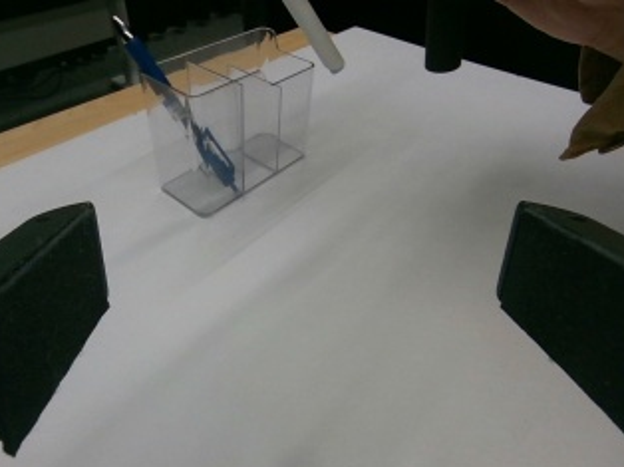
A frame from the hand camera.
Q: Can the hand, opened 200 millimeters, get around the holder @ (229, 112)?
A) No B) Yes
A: B)
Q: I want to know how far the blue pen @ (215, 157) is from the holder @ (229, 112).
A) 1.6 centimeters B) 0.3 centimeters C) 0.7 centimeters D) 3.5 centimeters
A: D)
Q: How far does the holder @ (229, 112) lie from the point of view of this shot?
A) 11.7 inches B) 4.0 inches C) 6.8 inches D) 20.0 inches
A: A)
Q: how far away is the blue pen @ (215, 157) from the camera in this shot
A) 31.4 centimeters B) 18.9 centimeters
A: A)
